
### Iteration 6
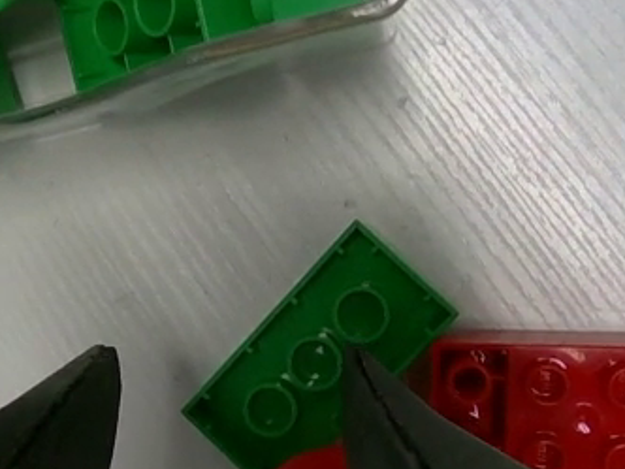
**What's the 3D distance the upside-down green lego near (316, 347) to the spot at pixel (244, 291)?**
about 1in

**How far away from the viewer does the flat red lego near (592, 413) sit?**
about 6in


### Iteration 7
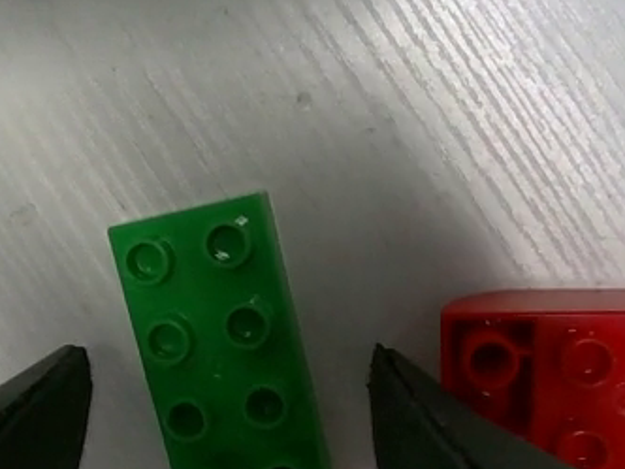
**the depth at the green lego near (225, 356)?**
about 5in

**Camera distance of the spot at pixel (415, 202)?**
about 6in


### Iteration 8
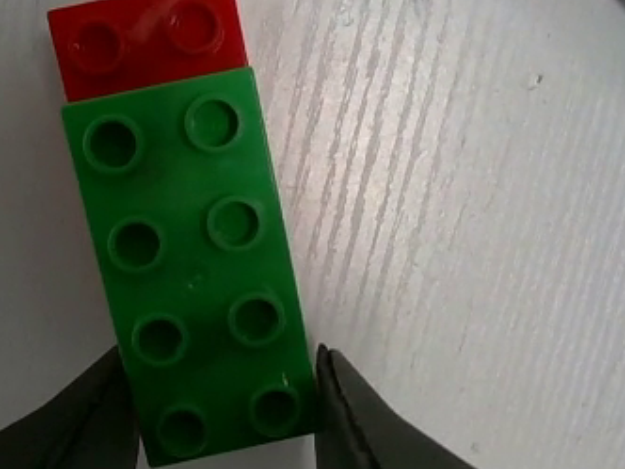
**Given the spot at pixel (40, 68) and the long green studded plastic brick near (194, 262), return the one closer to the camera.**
the long green studded plastic brick near (194, 262)

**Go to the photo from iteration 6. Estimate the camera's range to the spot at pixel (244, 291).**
about 7in

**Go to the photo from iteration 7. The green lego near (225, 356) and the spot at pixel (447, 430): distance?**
about 2in


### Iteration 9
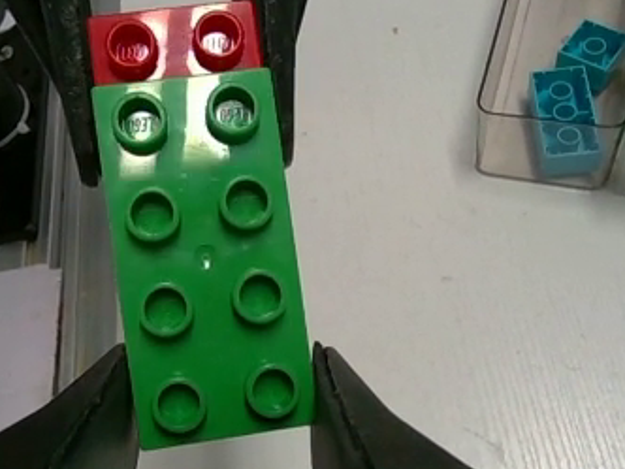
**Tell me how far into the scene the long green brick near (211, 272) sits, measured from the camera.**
about 5in

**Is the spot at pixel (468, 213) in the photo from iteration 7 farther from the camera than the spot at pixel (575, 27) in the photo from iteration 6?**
nope

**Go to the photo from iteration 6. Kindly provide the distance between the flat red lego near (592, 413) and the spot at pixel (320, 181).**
about 3in


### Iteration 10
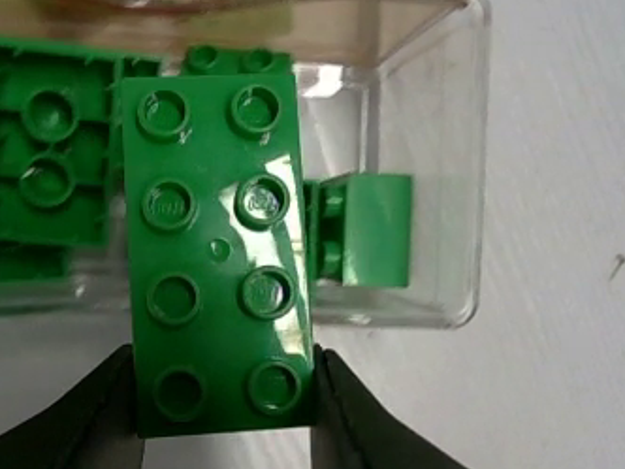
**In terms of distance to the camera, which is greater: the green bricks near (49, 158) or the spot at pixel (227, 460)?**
the spot at pixel (227, 460)


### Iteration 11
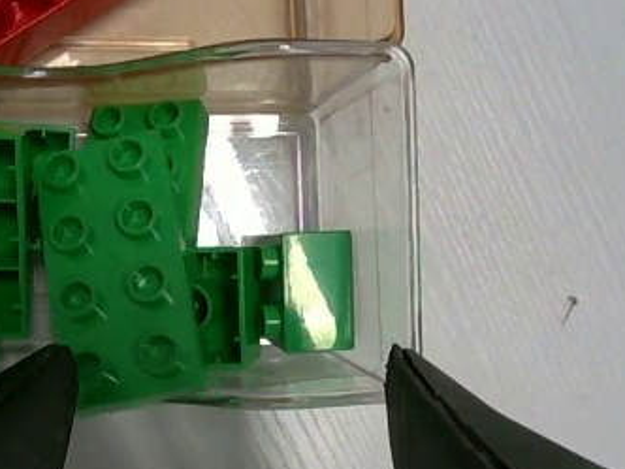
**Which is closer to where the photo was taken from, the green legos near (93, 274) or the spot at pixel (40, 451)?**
the spot at pixel (40, 451)

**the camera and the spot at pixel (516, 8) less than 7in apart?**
nope

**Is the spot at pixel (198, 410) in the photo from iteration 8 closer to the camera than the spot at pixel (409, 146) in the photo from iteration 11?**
yep

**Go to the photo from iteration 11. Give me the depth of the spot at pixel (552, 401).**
about 10in

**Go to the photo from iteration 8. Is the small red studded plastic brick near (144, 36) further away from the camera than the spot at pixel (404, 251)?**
nope

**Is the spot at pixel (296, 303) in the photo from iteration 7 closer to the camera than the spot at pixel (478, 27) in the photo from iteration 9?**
yep

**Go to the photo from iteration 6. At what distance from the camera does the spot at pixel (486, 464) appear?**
about 3in

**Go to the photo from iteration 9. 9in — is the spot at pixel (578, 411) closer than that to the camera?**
nope

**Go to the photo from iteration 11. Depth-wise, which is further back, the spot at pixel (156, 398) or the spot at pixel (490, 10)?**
the spot at pixel (490, 10)

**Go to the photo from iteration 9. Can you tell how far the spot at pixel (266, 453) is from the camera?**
about 16in

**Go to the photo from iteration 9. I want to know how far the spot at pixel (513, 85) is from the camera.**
about 19in

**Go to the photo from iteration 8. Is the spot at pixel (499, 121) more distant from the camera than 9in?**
nope

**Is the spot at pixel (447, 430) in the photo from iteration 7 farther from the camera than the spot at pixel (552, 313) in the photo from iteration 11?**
nope

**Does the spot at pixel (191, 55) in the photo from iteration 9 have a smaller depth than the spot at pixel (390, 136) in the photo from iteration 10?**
yep

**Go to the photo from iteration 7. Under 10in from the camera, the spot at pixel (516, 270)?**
yep

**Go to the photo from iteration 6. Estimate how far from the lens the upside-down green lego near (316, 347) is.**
about 7in

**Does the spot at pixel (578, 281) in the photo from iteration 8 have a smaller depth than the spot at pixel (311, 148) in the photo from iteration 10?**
yep

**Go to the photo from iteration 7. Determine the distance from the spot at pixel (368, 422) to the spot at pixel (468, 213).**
about 2in

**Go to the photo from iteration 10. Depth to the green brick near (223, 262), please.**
about 5in

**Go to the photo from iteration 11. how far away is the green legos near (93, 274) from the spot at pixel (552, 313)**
about 6in

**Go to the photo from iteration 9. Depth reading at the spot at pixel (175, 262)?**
about 5in

